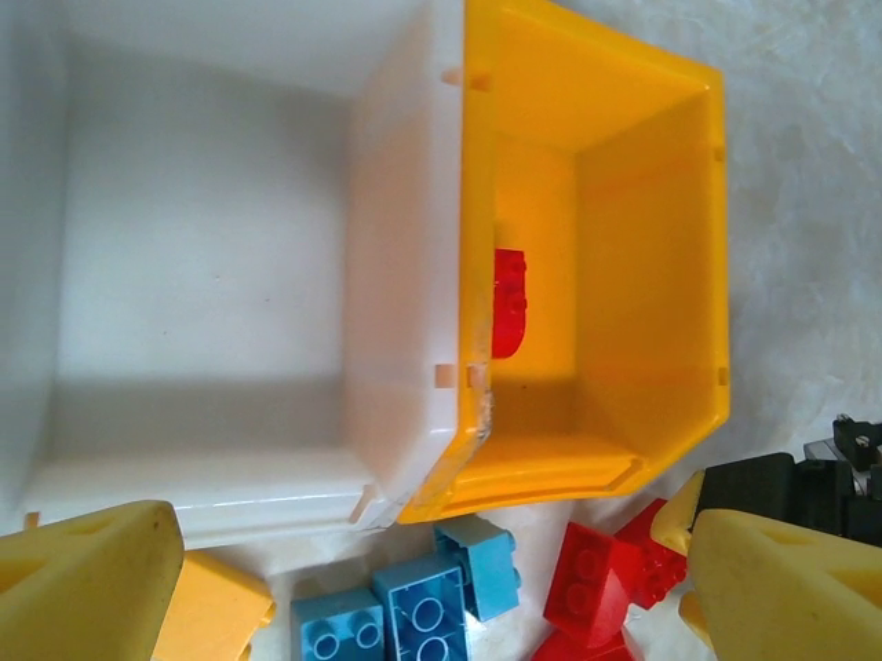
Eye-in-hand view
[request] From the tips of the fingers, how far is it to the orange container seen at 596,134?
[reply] 22.1cm
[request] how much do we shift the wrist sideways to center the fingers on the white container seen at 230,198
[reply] 7.8cm to the left
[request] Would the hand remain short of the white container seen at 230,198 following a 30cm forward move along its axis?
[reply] no
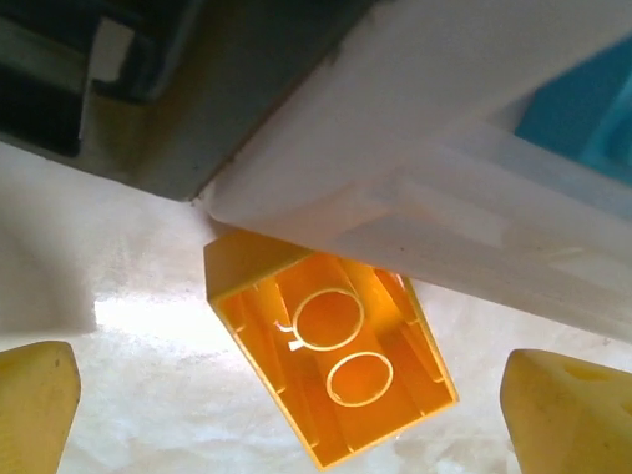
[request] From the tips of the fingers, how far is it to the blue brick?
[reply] 7.4cm
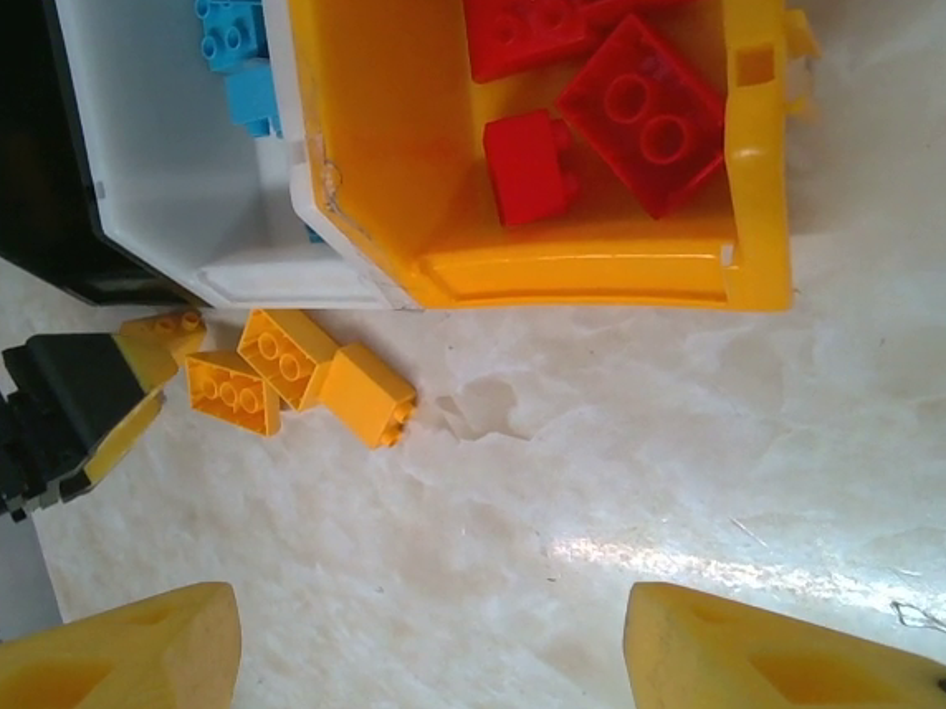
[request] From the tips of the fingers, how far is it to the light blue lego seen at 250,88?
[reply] 23.6cm
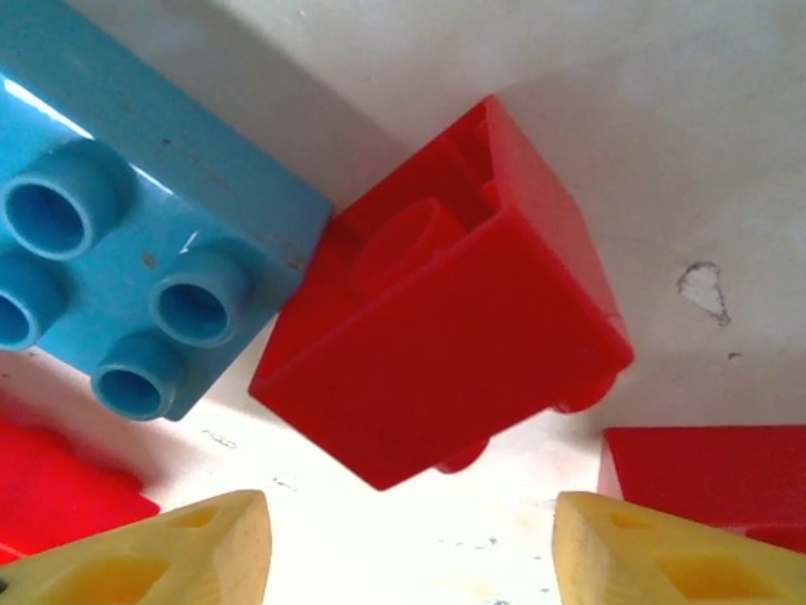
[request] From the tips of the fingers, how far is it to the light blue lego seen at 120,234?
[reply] 6.2cm
